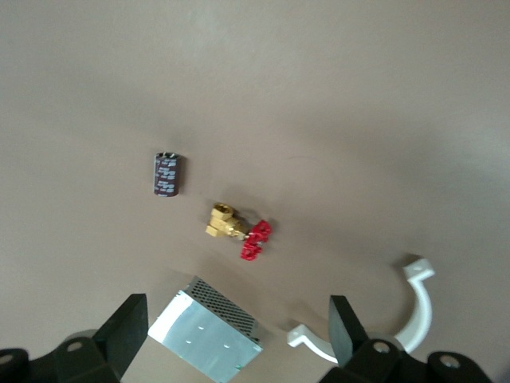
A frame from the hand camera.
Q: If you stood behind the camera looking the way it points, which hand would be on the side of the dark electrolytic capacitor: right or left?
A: left
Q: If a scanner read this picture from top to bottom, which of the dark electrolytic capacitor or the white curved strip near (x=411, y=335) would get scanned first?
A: the dark electrolytic capacitor
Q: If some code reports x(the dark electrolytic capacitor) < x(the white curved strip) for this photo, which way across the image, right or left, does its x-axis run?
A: right
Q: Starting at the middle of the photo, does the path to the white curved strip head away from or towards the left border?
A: away from
